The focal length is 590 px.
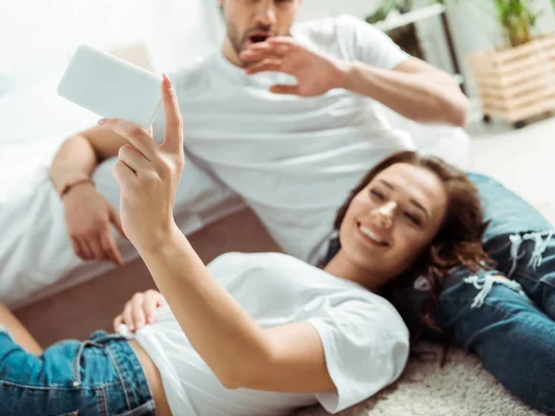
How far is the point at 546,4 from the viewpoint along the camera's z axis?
2758mm

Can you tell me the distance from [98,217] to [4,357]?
0.31m

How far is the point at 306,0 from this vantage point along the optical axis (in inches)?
116

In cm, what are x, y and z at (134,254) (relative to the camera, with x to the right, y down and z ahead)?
(-30, 10, 124)

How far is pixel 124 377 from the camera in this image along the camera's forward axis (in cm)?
86

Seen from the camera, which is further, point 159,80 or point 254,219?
point 254,219

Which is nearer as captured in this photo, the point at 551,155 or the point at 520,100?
the point at 551,155

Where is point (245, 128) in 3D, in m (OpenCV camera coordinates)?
(-0.07, -0.18, 1.29)

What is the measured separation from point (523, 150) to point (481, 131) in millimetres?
479

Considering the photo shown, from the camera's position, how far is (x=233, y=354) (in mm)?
668

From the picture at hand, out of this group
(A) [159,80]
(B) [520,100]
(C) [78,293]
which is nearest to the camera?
(A) [159,80]

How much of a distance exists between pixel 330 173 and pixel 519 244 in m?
0.41

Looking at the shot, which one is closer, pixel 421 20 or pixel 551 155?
pixel 551 155

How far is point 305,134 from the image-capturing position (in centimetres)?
128

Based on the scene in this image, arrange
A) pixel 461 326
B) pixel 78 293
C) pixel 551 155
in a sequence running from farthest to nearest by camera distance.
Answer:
pixel 551 155, pixel 78 293, pixel 461 326

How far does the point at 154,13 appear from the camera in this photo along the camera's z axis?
2502mm

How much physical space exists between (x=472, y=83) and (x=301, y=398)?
265 centimetres

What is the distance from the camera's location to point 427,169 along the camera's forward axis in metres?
1.10

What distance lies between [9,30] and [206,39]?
82 centimetres

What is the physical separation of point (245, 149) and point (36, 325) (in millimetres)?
563

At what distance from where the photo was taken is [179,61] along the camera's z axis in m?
2.60

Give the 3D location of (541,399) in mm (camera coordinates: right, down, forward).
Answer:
(350, 254, 770)

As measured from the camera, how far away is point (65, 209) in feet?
3.61
